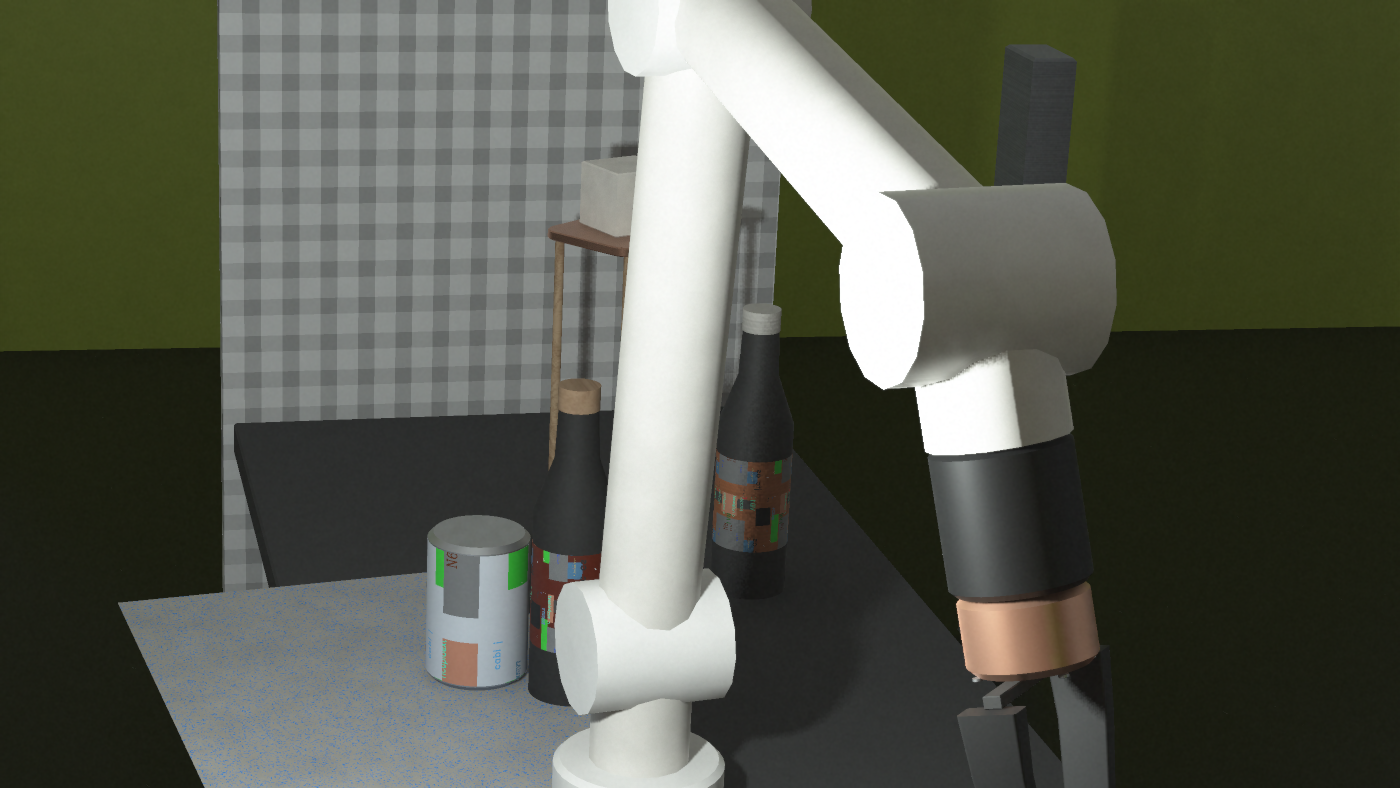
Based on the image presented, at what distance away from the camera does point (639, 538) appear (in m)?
1.640

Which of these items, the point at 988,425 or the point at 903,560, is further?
the point at 903,560

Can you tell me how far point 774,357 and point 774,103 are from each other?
735 mm

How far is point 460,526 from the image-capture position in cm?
190.8

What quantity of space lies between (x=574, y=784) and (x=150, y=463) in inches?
100.86

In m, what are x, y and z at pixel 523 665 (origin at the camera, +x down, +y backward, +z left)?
(0.197, -1.919, 0.128)

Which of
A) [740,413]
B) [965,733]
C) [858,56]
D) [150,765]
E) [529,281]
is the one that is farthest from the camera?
[858,56]

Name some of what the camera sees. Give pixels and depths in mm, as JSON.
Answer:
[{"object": "bottle", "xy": [565, 527], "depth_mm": 1843}]

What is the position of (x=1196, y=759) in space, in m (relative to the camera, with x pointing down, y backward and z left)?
(0.453, -3.277, -0.615)

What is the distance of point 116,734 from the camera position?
3203 mm

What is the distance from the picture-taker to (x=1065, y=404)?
1159 mm

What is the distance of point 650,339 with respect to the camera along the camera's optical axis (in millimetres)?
1585

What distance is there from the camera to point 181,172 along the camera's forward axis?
462.3 cm

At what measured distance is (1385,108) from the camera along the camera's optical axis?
5.080 m

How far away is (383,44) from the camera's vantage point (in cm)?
237.3

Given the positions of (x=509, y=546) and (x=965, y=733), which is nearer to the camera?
(x=965, y=733)

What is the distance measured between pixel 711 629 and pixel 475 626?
26.5cm

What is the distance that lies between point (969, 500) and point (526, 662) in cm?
82.6
